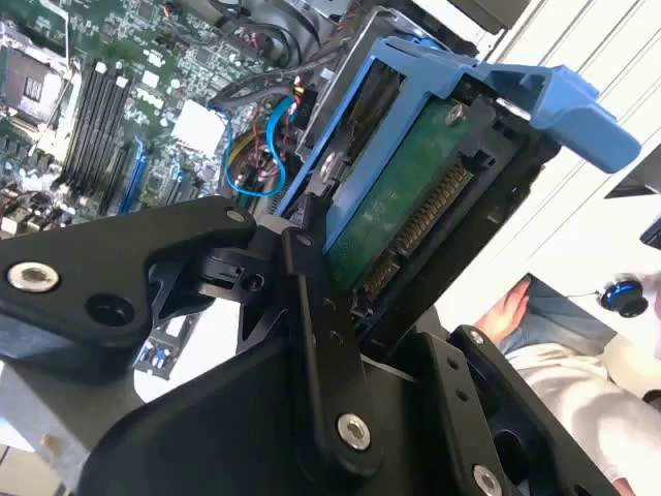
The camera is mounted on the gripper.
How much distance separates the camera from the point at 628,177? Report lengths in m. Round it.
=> It's 0.51 m away.
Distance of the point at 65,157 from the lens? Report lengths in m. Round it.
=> Close to 0.44 m.
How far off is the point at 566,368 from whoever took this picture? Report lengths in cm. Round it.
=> Its depth is about 77 cm.
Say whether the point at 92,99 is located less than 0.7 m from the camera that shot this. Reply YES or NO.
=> YES
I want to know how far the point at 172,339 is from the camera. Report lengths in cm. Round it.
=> It's roughly 46 cm from the lens.
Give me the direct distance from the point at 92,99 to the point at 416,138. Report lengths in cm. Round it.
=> Approximately 41 cm.
